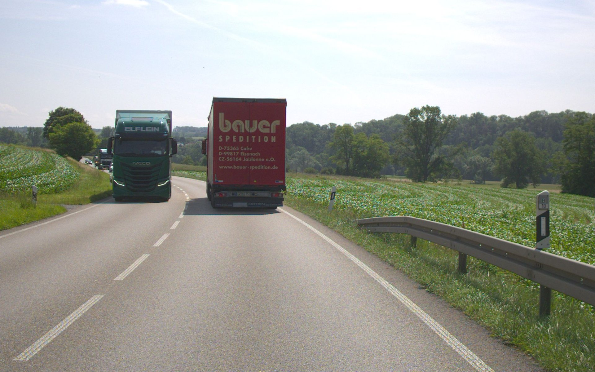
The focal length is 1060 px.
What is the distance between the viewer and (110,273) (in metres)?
15.0

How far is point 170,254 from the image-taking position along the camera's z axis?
18.4 metres

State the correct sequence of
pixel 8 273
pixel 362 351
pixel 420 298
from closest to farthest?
pixel 362 351 → pixel 420 298 → pixel 8 273

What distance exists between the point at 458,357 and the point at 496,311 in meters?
2.07

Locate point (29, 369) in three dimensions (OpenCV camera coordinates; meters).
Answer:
(-1.99, 1.39, 7.94)

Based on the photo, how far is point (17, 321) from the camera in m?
10.4

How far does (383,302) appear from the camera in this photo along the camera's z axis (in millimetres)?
12032

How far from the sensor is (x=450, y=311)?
1137 cm

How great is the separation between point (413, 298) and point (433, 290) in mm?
831

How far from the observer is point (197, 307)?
37.7 ft

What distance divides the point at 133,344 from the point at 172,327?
3.41 feet

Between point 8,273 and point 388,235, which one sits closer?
point 8,273

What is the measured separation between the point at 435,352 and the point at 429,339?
76 cm

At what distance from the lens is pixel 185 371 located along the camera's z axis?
7816mm

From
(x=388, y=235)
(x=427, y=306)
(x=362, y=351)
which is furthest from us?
(x=388, y=235)

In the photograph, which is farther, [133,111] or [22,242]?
[133,111]

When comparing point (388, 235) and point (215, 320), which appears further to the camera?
point (388, 235)

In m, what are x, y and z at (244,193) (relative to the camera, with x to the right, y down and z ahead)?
(-1.73, 0.38, 35.83)

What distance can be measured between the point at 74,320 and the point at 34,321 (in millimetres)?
394

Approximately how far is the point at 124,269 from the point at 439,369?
8.63 metres

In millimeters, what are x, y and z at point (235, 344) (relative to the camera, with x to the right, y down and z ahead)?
(-513, 1371, 9038)

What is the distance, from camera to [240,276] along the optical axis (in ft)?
48.4

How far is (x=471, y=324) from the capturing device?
10466 millimetres
